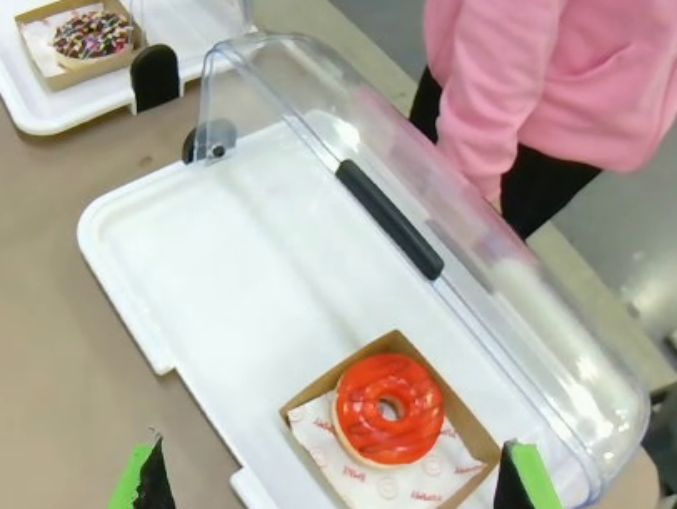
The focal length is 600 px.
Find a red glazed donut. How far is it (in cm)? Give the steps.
Pixel: (396, 381)
Endpoints: (389, 354), (389, 466)
Size in the image = 466 − 354 = 112 px
Actual size ≈ 9.1 cm
Depth = focal length × actual size ÷ size in the image = 600 × 9.1 ÷ 112 = 48.8 cm
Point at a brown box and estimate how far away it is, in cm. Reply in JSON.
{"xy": [474, 434], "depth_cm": 48.4}
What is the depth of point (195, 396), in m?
0.466
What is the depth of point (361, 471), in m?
0.467
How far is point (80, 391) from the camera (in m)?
0.467
